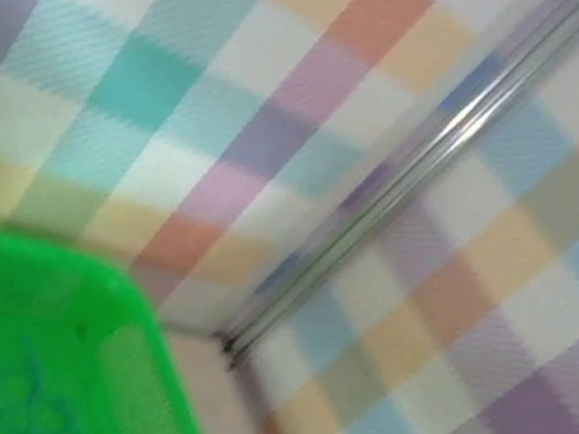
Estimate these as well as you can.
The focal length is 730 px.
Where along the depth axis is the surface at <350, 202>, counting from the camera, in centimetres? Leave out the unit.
97.8

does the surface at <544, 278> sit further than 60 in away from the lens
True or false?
false

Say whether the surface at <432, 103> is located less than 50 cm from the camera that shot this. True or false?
false

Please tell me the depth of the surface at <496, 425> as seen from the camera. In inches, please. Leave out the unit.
32.2

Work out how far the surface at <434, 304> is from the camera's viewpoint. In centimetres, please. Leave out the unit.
90.9

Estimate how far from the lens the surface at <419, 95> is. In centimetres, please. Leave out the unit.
88.6

